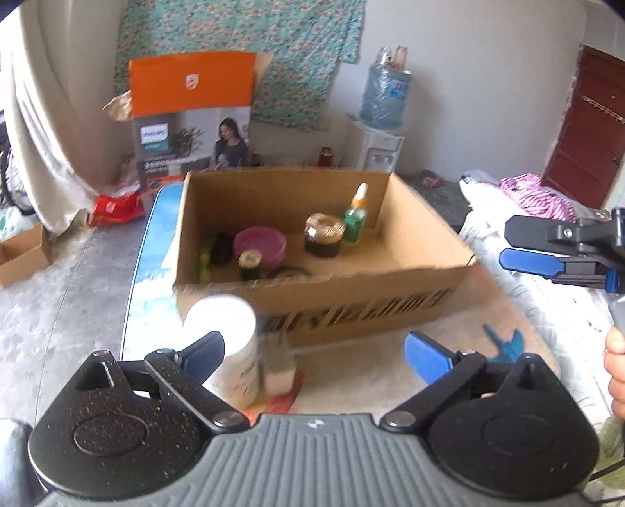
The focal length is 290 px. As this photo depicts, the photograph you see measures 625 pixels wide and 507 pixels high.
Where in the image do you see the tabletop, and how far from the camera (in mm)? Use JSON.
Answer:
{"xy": [371, 374], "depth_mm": 308}

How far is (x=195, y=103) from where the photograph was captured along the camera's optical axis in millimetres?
852

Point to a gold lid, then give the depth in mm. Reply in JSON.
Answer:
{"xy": [324, 233], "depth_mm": 417}

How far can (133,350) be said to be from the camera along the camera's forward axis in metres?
0.278

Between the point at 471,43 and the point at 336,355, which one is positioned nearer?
the point at 336,355

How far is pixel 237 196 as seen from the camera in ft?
1.326

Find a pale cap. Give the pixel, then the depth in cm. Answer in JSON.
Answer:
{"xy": [250, 263], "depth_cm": 29.6}

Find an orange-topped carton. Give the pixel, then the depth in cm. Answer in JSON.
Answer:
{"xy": [191, 116], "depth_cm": 88.2}

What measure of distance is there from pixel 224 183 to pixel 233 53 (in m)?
0.734

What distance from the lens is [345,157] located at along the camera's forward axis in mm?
1785

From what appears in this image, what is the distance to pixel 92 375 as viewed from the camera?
7.1cm

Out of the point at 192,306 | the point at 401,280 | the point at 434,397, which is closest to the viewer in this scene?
the point at 434,397

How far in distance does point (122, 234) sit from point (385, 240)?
1.163m

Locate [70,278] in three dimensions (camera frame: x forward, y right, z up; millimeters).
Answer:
(870, -990, -46)

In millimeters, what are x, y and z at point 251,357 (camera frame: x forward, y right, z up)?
(208, -47, -67)

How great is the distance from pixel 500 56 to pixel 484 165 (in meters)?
0.983

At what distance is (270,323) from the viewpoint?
26.7cm

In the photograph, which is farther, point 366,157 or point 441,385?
point 366,157

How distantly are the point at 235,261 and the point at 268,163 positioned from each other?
1.429 m

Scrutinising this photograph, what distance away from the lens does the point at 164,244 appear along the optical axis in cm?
41.6

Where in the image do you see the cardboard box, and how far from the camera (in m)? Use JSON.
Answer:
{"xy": [351, 307], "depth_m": 0.287}

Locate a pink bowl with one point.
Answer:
(259,245)

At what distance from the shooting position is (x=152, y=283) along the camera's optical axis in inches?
13.99
